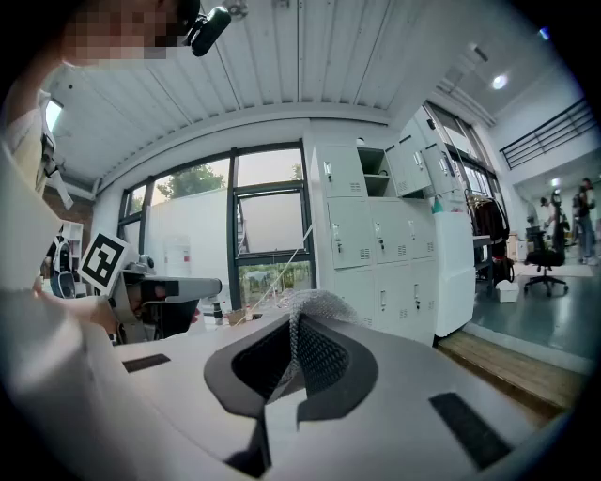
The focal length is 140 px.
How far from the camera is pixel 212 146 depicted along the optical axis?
5.164ft

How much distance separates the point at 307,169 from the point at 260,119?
2.913ft

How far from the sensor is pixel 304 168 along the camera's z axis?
162.4cm

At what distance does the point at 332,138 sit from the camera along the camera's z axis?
4.745 ft

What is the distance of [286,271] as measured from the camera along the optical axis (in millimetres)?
1588

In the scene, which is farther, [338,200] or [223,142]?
[223,142]

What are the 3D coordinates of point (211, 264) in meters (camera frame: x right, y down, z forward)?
(-1.059, 0.241, 1.561)

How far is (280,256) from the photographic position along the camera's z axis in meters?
1.530

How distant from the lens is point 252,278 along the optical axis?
1.571 meters

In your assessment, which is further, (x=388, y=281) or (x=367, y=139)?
(x=367, y=139)

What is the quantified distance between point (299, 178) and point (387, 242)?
1.337 meters

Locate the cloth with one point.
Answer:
(315,302)

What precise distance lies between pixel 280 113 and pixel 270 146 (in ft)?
1.580

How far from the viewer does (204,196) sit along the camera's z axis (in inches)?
65.28

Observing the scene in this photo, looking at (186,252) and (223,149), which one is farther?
(223,149)

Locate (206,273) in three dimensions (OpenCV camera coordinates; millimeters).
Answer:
(-1144, 361, 1552)

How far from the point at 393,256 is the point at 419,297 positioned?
37.5cm

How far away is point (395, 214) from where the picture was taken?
0.851 m
